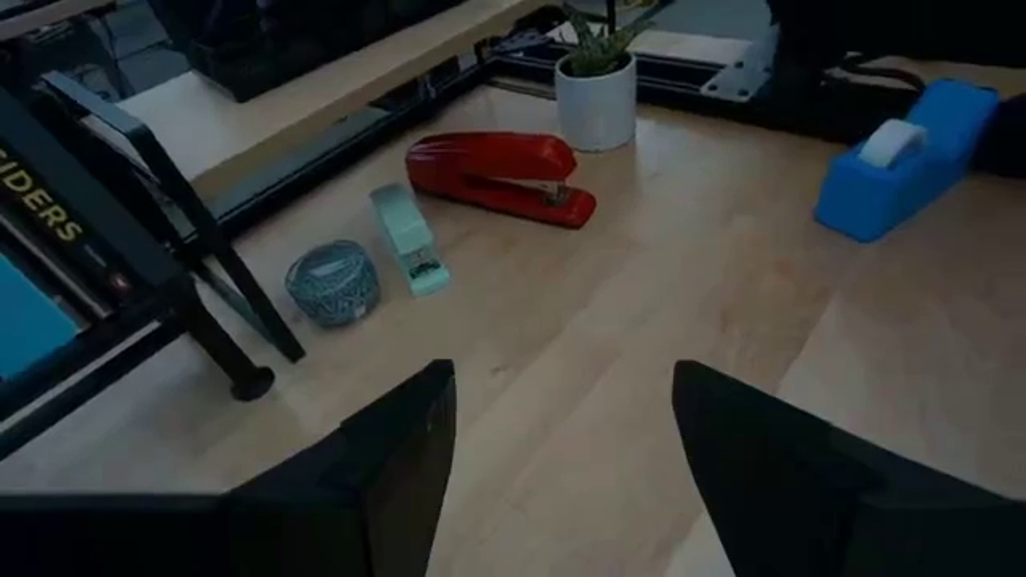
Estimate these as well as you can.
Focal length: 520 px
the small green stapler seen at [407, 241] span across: 0.030 meters.
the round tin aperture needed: 0.060 meters.
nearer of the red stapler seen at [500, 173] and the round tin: The round tin.
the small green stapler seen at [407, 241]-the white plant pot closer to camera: The small green stapler.
